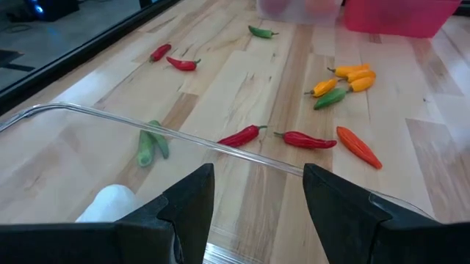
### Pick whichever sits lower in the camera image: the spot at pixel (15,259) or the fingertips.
the spot at pixel (15,259)

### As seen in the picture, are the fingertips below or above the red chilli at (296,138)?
below

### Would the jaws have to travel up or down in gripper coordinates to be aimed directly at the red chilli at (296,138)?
down

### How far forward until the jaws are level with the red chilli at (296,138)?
146 mm

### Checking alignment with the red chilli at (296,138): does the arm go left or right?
right

